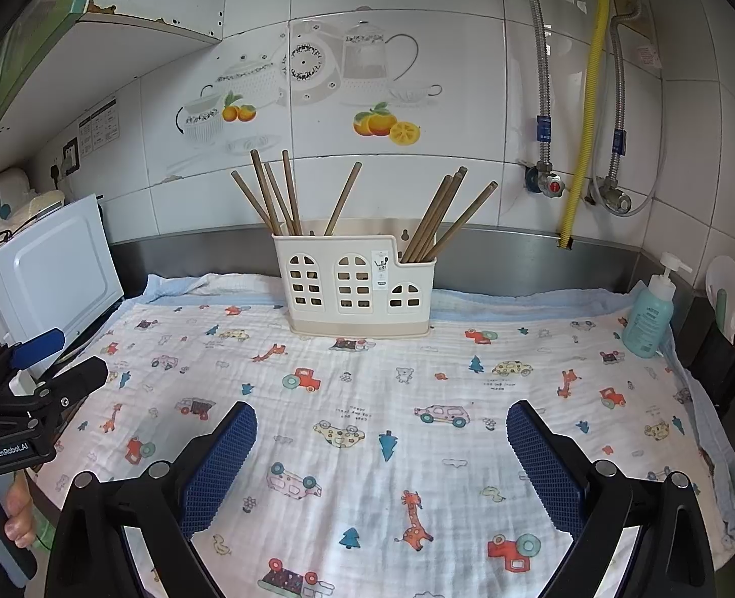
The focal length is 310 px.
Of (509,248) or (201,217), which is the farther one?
(201,217)

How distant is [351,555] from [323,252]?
11.97 inches

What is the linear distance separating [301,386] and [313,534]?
0.562 feet

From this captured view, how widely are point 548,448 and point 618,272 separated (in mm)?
571

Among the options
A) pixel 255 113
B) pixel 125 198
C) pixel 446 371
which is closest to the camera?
pixel 446 371

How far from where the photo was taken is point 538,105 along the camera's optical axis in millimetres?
360

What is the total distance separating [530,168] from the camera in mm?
406

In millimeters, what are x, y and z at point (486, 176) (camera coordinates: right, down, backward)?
(182, -193, -434)

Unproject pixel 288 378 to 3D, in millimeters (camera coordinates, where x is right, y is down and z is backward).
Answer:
(-93, 91, -346)

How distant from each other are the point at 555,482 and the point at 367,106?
483 millimetres

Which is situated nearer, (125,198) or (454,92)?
(454,92)

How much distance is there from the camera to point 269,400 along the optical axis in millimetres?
317

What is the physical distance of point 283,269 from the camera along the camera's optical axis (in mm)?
378

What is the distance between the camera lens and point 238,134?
43.9cm

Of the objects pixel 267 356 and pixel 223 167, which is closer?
pixel 267 356

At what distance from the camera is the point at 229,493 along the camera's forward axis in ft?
0.710

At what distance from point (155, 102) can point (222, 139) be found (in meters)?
0.196

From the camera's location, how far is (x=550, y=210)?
1.442 feet

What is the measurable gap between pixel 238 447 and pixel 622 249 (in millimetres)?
621

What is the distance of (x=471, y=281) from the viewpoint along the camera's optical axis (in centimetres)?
49.5

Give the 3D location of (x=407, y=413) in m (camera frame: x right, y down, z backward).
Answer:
(0.040, 0.115, -0.297)

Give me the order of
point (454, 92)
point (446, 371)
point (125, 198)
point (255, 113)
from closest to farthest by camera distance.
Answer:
point (446, 371)
point (454, 92)
point (255, 113)
point (125, 198)

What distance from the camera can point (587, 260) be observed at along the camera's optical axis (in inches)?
17.47
